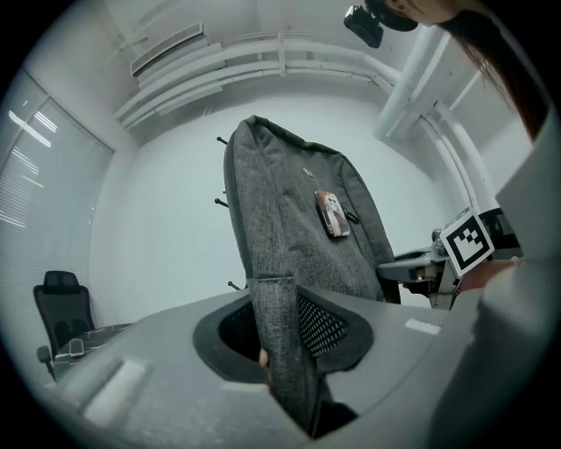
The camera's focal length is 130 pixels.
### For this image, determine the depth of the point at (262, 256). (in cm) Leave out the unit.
8.7

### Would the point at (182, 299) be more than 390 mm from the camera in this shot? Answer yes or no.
Yes

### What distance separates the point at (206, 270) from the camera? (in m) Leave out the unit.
0.705

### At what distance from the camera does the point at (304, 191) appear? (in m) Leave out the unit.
0.178

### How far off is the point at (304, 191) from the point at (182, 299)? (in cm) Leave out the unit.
96.5

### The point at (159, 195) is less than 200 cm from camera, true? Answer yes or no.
Yes

